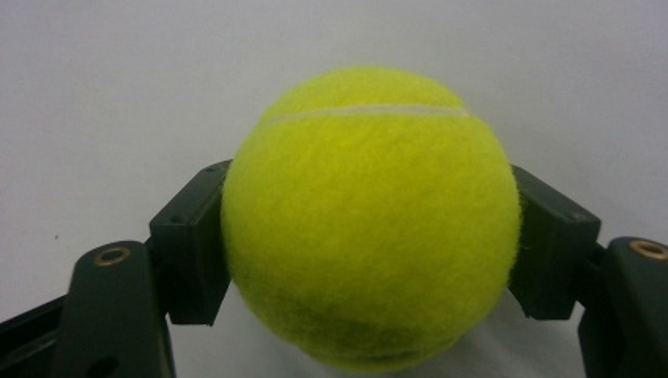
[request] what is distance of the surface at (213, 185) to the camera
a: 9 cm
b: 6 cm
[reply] a: 9 cm
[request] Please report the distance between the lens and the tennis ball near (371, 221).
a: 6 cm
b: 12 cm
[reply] a: 6 cm
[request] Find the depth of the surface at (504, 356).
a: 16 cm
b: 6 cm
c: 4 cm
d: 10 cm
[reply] d: 10 cm
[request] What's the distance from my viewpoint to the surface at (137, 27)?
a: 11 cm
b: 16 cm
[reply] b: 16 cm
